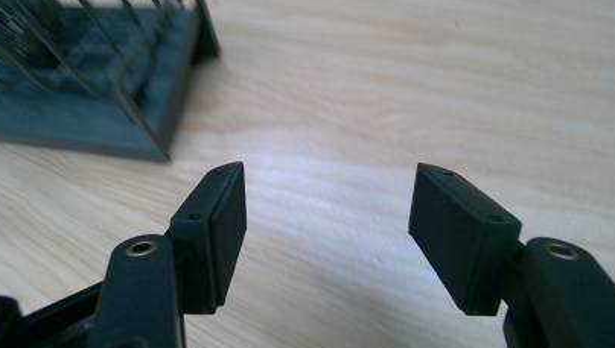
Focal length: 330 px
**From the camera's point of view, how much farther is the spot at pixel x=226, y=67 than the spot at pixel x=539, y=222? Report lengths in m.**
0.075 m

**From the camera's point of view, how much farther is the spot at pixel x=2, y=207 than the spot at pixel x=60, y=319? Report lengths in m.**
0.117 m

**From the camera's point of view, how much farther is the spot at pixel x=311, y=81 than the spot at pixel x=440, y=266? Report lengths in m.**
0.123 m

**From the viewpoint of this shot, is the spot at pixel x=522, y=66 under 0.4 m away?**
Yep

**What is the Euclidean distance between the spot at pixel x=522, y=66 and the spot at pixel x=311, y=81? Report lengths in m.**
0.129 m

